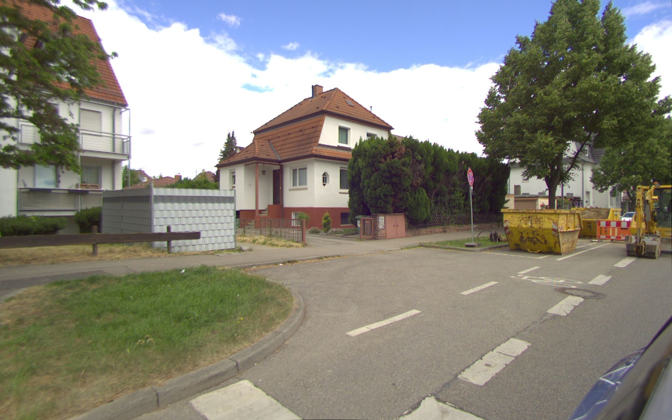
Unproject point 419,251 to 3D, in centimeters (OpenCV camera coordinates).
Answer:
(297, 147, 1173)

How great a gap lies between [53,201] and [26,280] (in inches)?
482

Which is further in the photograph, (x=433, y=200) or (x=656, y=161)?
(x=656, y=161)

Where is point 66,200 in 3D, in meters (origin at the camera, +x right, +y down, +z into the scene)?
(-12.20, -0.25, 16.00)

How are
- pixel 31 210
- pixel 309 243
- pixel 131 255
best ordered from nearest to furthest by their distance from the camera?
pixel 131 255 < pixel 309 243 < pixel 31 210

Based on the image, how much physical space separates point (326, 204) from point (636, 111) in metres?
16.3

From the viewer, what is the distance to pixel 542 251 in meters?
12.2

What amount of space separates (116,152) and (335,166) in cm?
1167

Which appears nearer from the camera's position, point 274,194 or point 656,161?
point 274,194

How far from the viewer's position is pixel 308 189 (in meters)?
20.8

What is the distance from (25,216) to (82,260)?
1147cm

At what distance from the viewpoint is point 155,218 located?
9.58 metres

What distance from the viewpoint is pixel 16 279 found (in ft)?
19.6

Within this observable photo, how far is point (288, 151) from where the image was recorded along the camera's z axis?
72.4 ft

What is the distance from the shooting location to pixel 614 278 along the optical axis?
296 inches

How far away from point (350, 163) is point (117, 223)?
422 inches

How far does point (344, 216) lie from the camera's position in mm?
22230

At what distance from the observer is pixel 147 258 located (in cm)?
841

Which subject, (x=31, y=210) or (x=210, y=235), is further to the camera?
(x=31, y=210)

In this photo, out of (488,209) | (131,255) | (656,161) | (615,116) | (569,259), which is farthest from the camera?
(656,161)

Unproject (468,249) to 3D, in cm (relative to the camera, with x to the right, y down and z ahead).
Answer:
(486, 146, 1233)

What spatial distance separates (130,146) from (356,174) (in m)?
11.8

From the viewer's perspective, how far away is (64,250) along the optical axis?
8639 mm
